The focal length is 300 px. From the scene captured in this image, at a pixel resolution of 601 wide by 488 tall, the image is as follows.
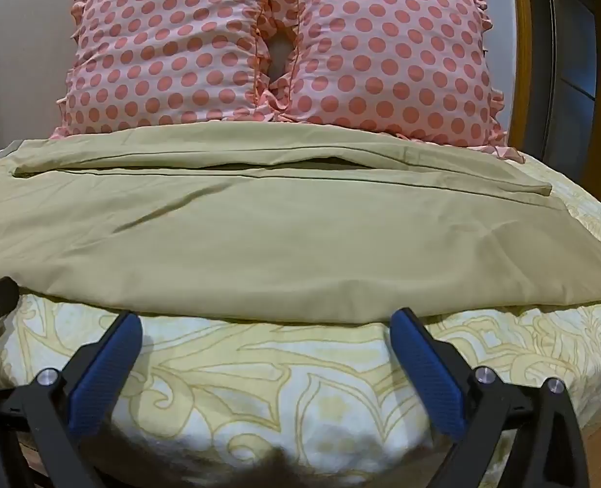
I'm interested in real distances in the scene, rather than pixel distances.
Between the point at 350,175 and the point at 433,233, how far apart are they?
0.349ft

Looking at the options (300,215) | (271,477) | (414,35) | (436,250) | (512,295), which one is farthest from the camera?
(414,35)

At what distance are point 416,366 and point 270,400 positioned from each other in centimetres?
5.2

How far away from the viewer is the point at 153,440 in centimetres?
7.5

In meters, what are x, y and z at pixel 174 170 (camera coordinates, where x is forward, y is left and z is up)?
(0.271, 0.123, 0.073)

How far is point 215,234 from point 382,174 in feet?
0.584

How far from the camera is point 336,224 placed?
20.5cm

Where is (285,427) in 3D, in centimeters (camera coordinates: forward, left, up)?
(8.5, 0.3, -6.1)

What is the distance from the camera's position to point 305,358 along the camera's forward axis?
11.2 cm

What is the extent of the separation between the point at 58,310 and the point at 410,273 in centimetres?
18.5

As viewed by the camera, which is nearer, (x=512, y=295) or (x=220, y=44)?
(x=512, y=295)

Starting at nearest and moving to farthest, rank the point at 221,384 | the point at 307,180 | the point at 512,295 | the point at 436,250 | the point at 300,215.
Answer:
the point at 221,384, the point at 512,295, the point at 436,250, the point at 300,215, the point at 307,180

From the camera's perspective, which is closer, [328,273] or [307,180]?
[328,273]

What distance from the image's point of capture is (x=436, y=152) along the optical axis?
1.074 feet

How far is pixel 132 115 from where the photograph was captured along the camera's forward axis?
445 millimetres

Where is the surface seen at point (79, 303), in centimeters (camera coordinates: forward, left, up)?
(11.9, 11.1, -3.2)

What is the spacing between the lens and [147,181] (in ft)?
0.813

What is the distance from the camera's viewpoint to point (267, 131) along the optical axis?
380 millimetres

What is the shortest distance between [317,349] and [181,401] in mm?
57

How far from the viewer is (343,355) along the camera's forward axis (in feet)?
0.377

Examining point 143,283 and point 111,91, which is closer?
point 143,283

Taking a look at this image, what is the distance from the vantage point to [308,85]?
457mm

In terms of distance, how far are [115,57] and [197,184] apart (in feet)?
1.416
